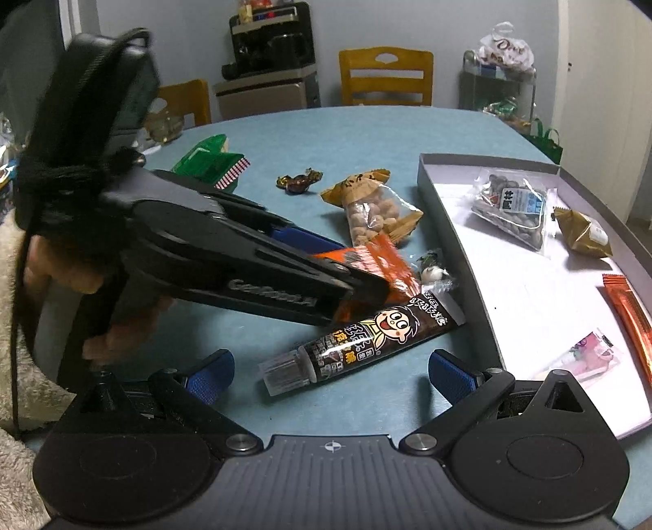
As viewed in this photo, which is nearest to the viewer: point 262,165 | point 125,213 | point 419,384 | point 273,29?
point 125,213

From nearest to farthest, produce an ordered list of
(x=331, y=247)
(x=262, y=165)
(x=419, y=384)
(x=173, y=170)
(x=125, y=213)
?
(x=125, y=213), (x=419, y=384), (x=331, y=247), (x=173, y=170), (x=262, y=165)

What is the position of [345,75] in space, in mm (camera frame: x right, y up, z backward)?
(48, 911, -1132)

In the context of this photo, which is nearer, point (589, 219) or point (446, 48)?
point (589, 219)

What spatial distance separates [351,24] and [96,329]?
158.0 cm

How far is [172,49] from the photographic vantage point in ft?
3.75

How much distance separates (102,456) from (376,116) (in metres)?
0.65

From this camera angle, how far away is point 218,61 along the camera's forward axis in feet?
4.01

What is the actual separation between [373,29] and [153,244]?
156.1 centimetres

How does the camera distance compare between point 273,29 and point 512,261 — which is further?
point 273,29

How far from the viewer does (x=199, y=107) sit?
2.266 feet

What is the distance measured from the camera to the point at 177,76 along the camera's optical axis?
126.6 centimetres

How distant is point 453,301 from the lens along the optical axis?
18.6cm

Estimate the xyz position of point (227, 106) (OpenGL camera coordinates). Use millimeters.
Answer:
(-465, 750, -1101)

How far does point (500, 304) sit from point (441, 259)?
0.06 meters

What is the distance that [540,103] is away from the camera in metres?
1.18

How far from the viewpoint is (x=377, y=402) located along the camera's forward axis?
154 millimetres

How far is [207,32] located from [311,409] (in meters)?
1.80

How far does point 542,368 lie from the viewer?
14.9 cm

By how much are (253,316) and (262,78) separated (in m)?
1.20

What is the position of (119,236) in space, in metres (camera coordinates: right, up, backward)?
(-0.083, 0.017, -0.095)

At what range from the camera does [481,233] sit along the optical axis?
245 mm

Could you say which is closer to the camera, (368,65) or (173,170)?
(173,170)
